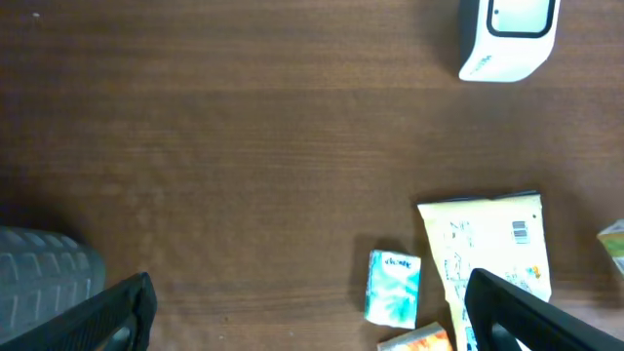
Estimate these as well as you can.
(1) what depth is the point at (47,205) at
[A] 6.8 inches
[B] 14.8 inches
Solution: [B]
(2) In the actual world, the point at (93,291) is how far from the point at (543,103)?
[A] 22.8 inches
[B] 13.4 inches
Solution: [A]
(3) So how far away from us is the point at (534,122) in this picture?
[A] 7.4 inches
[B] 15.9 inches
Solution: [B]
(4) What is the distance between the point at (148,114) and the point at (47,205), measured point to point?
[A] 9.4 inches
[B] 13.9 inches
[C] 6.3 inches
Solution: [C]
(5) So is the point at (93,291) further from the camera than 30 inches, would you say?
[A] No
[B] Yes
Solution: [A]
